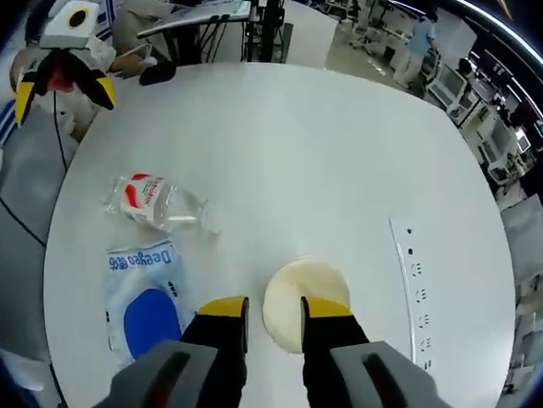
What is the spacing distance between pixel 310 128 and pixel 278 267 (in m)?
0.239

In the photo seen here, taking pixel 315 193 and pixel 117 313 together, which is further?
pixel 315 193

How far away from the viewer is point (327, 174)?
0.285 m

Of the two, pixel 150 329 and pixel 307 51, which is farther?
pixel 307 51

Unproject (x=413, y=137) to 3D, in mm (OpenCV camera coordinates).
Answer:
(349, -163, 383)

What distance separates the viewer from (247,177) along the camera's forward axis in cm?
26.6

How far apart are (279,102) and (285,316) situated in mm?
360

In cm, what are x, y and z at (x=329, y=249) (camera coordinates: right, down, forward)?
(7.0, 5.5, 23.4)

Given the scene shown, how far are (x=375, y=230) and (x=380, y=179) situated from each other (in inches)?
3.75

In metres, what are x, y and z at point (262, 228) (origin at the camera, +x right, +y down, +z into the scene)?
(-0.011, 0.029, 0.237)

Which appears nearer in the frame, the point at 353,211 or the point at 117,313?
the point at 117,313

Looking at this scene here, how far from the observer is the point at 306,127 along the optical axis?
0.329m

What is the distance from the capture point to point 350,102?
1.302 ft

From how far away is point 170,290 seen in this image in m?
0.182

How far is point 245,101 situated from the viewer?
1.134 ft

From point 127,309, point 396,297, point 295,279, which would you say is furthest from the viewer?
point 396,297

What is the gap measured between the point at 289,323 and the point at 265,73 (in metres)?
0.491

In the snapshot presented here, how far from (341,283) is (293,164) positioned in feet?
0.621

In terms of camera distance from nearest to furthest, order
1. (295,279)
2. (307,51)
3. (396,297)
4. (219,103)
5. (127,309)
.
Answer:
(295,279), (127,309), (396,297), (219,103), (307,51)

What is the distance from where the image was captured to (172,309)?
0.562ft

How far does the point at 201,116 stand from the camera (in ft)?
1.032

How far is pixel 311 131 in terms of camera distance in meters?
0.326

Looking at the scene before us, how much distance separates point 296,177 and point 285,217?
64 mm
